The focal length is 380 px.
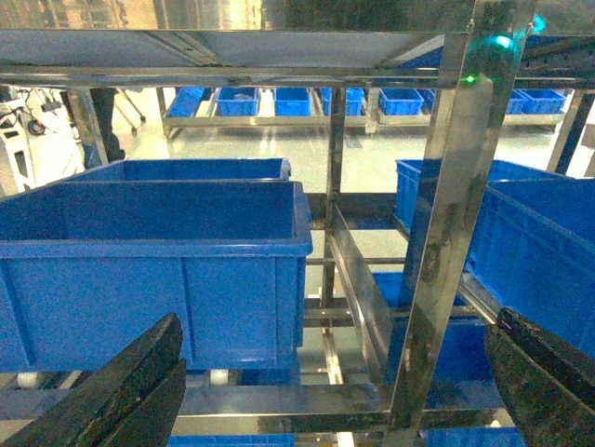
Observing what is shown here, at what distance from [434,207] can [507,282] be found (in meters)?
0.369

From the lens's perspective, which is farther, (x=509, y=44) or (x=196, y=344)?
(x=196, y=344)

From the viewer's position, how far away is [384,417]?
0.419 metres

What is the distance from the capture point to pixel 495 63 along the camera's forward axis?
22.6 cm

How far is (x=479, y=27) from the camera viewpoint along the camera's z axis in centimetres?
22.3

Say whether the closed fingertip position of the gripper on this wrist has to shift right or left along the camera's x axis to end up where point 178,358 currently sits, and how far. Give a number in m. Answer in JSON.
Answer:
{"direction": "left", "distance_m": 0.042}

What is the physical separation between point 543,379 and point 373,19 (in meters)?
0.234

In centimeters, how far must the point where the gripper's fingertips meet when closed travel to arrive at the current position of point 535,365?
4.6

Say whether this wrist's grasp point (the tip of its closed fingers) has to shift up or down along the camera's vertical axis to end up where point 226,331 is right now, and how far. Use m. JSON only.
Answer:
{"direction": "down", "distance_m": 0.091}

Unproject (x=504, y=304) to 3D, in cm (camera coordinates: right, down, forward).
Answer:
(31.0, 11.2, 58.7)

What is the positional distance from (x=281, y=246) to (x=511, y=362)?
29.8cm

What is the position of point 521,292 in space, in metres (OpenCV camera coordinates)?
(0.311, 0.087, 0.543)

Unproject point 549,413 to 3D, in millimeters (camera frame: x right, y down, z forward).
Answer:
(52, 39, 80)

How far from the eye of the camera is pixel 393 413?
41.4 cm

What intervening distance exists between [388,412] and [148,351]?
39.5cm

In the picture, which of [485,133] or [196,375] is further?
[196,375]

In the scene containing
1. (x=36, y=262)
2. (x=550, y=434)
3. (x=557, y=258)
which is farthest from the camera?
(x=557, y=258)

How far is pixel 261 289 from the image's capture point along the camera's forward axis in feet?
1.341

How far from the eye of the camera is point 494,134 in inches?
9.93

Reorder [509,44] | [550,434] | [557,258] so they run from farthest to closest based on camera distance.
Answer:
1. [557,258]
2. [509,44]
3. [550,434]

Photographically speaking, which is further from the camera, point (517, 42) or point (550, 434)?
point (517, 42)

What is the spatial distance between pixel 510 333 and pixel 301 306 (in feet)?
1.171

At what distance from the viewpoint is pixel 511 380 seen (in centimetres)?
9.1

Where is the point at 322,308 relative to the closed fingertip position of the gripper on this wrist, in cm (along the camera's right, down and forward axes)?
(4.7, 24.9, 124.4)

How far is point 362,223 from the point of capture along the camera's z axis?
1119 mm

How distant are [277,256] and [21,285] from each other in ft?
0.901

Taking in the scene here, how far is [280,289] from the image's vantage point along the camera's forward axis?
412 mm
